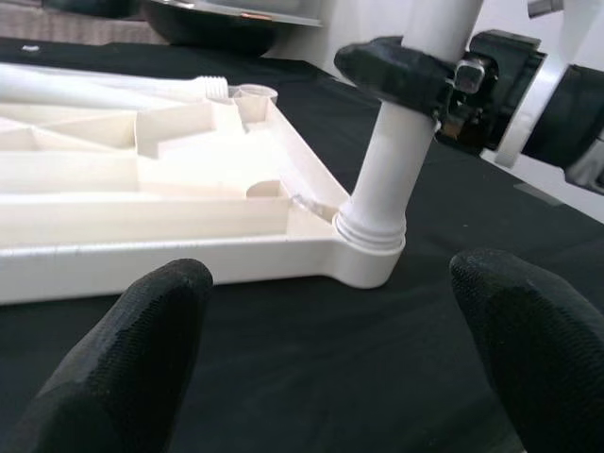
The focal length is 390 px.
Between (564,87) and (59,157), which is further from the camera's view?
(59,157)

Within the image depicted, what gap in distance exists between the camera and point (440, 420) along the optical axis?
20.7 cm

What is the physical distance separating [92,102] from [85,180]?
0.13m

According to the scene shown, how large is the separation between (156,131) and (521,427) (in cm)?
40.8

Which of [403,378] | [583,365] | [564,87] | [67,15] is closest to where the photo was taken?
[583,365]

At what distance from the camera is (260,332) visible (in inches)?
9.30

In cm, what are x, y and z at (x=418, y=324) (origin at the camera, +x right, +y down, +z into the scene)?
(7.7, 7.0, 26.5)

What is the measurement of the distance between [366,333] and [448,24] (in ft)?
0.61

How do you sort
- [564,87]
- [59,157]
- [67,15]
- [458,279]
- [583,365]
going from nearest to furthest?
1. [583,365]
2. [458,279]
3. [564,87]
4. [59,157]
5. [67,15]

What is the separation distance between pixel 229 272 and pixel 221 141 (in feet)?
0.70

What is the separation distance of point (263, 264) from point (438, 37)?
0.17 meters

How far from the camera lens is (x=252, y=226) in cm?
29.7

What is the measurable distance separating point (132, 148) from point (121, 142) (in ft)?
0.04

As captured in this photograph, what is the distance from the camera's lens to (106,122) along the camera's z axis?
0.36m

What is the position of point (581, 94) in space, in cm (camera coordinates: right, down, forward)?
(13.0, -6.1, 18.2)

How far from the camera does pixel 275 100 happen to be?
1.621 feet

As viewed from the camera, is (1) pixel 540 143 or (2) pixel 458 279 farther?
(1) pixel 540 143

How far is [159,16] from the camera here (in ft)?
2.44

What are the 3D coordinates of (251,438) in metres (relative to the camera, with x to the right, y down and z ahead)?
(-0.027, 0.104, 0.183)

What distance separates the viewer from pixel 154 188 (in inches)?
12.49

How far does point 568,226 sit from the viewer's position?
1.432 feet

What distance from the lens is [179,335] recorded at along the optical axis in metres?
0.08

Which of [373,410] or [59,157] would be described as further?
[59,157]
